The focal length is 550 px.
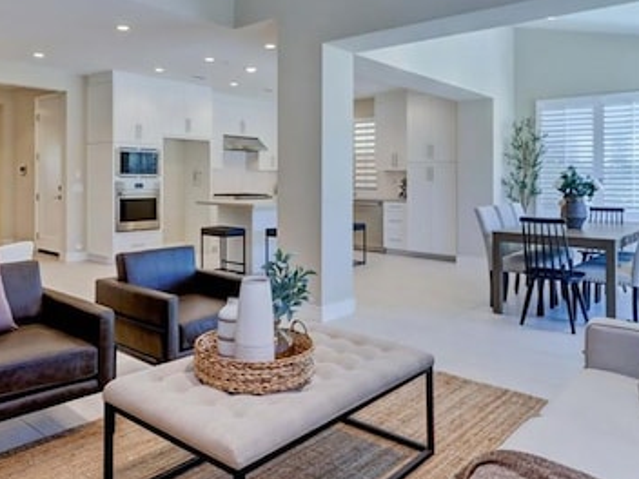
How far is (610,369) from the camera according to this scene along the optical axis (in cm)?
259

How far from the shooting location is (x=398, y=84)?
722 centimetres

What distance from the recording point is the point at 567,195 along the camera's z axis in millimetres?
5618

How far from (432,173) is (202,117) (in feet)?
12.3

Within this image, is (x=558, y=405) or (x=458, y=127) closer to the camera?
(x=558, y=405)

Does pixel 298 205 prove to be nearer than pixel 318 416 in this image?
No

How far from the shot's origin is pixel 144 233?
25.9 ft

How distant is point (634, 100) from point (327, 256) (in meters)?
5.02

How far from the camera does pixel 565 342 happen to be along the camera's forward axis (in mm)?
4632

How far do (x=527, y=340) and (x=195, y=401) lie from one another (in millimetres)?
3381

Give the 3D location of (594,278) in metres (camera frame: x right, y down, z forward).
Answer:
(2.33, 0.31, 5.10)

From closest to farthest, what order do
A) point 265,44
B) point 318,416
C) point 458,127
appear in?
point 318,416
point 265,44
point 458,127

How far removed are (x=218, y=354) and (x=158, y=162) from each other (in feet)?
20.8

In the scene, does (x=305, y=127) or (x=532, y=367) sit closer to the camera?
(x=532, y=367)

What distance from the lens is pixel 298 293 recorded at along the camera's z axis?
2.37 meters

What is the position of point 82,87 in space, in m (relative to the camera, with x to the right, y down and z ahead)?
(-3.50, -2.23, 7.63)

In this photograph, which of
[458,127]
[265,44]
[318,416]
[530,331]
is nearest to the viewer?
[318,416]

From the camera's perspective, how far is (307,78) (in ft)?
16.0

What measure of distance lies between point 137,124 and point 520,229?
5.19 meters

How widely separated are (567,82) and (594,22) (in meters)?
1.47

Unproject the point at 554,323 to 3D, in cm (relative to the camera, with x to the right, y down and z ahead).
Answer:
(202, 71, 518)

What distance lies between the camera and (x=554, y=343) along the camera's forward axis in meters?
4.58

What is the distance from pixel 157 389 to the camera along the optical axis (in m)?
2.07
